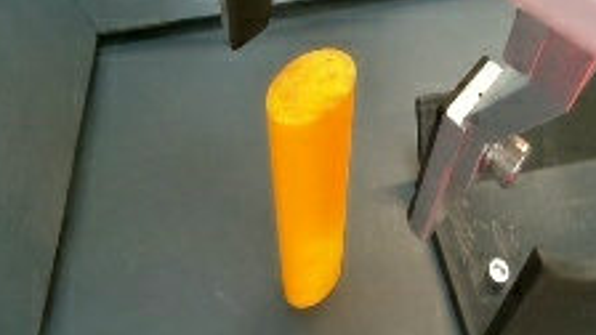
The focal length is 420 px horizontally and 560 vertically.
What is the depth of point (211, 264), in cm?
22.7
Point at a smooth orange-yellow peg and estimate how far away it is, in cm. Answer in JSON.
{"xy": [309, 105], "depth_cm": 13.8}
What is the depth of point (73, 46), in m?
0.289
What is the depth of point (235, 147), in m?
0.266
